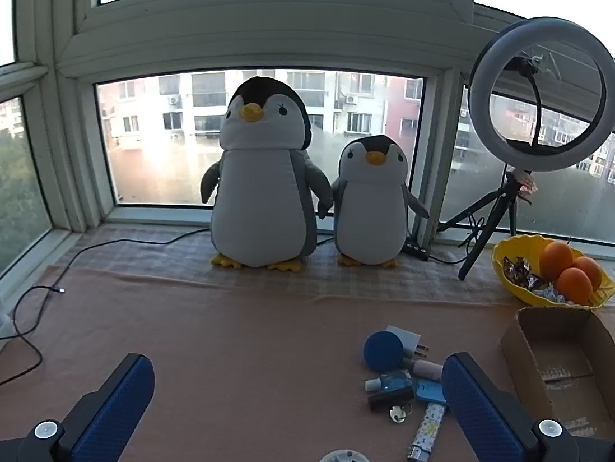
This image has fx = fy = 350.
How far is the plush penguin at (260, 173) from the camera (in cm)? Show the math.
Physical size ≈ 19.4 cm
Opposite edges: (207, 170), (326, 177)
Size in pixels = sqrt((326 - 207)^2 + (177 - 170)^2) = 119 px
Depth = focal length * physical size / size in pixels = 350 * 19.4 / 119 = 57.1 cm
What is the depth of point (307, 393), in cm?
37.3
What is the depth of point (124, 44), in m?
0.450
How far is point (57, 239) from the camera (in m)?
0.597
